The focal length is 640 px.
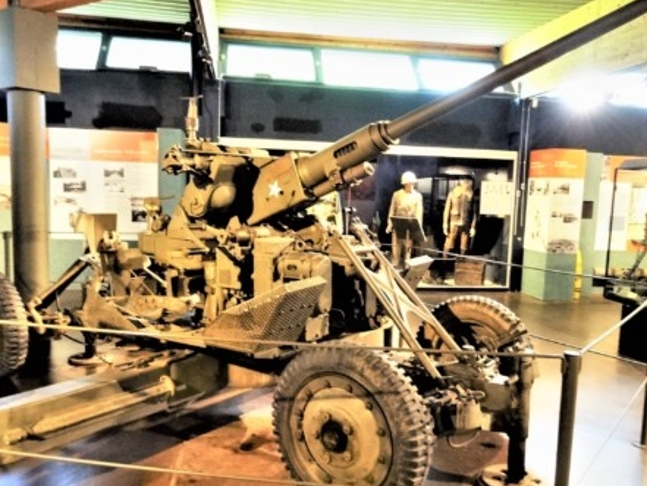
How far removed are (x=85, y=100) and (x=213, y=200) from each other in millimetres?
6611

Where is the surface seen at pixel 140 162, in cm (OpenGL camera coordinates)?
(-275, 121, -979)

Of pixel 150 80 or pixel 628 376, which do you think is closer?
pixel 628 376

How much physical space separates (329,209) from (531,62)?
6051 mm

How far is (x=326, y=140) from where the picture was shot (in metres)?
11.1

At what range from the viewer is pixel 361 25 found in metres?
11.0

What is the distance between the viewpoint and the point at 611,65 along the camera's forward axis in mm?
8294

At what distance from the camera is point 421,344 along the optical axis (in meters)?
4.51

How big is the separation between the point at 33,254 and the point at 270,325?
4144 mm

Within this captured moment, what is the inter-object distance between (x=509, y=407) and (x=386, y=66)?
30.0 feet

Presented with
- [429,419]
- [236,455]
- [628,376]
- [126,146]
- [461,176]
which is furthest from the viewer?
[461,176]

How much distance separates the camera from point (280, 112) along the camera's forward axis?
10931mm

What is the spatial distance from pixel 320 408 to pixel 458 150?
28.2 feet

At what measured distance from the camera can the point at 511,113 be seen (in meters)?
11.4

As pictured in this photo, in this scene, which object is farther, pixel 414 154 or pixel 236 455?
pixel 414 154

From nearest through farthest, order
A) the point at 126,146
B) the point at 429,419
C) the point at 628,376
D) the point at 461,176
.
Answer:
the point at 429,419, the point at 628,376, the point at 126,146, the point at 461,176

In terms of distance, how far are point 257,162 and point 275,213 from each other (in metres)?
0.48

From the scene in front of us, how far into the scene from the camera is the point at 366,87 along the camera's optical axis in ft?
36.6

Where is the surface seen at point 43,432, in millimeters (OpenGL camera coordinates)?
(-1487, -1007, -3431)

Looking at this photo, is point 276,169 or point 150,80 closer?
point 276,169

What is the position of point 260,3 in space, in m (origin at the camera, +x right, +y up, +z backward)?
(-0.96, 3.66, -9.98)

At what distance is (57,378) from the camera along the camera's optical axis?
19.3ft

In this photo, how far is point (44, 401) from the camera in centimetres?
354
